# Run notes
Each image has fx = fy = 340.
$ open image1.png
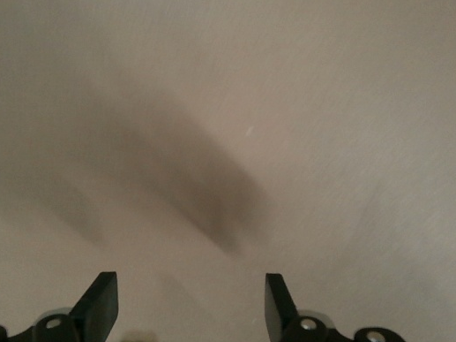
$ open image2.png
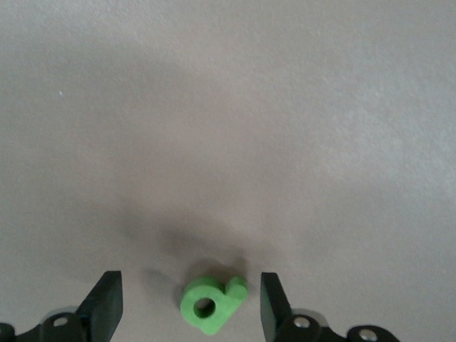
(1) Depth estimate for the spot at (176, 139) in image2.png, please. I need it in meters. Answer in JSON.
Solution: {"answer_m": 0.155}
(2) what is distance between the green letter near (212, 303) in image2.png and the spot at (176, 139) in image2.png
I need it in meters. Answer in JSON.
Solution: {"answer_m": 0.081}
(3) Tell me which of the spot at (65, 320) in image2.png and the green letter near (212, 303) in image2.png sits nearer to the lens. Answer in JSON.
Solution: {"answer": "spot at (65, 320) in image2.png"}
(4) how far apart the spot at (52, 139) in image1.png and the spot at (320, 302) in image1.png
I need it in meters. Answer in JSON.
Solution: {"answer_m": 0.174}
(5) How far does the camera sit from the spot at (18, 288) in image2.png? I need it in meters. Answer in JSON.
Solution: {"answer_m": 0.170}
